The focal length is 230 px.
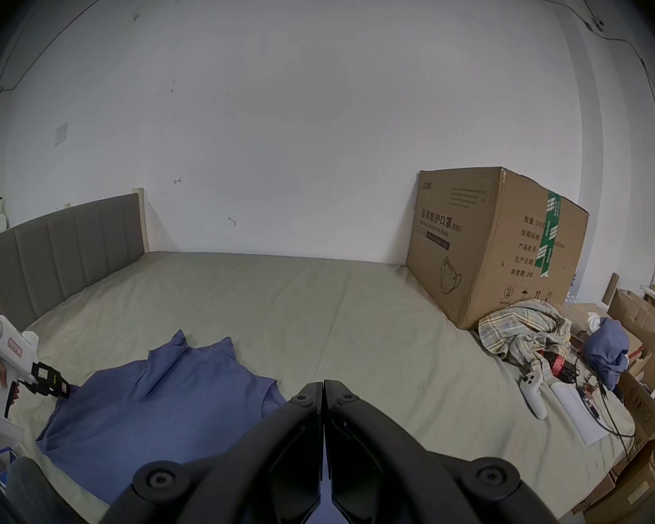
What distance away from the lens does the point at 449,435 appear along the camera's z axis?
0.950 ft

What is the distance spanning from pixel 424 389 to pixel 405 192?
3.077ft

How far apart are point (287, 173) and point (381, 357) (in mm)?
910

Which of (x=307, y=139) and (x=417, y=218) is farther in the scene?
(x=417, y=218)

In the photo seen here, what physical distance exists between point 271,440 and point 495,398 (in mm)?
538

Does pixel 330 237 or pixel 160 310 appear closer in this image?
pixel 160 310

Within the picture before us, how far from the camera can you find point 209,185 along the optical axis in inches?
41.93

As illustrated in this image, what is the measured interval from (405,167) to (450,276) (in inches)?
23.75

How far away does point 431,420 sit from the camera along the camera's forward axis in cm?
32.4

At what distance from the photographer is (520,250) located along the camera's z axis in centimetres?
53.9

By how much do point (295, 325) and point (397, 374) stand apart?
0.286 metres

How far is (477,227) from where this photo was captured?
593 mm

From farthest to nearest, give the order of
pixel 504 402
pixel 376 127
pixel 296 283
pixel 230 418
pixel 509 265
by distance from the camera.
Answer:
pixel 376 127 → pixel 296 283 → pixel 509 265 → pixel 504 402 → pixel 230 418

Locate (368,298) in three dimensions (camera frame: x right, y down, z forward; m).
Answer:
(0.141, 0.122, 0.779)

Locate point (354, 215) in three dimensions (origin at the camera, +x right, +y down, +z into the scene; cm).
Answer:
(13.2, -22.8, 112.7)

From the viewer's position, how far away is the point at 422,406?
35.8cm

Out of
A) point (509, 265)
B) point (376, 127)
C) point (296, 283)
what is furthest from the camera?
point (376, 127)

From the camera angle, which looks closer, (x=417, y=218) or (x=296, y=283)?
(x=296, y=283)

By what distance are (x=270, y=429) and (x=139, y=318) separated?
27.82 inches

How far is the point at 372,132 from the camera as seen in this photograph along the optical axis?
99.3cm

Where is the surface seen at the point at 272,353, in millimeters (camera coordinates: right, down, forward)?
(-123, 200, 478)

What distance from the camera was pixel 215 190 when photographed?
107.5 centimetres

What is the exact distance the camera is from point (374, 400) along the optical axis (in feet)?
1.226
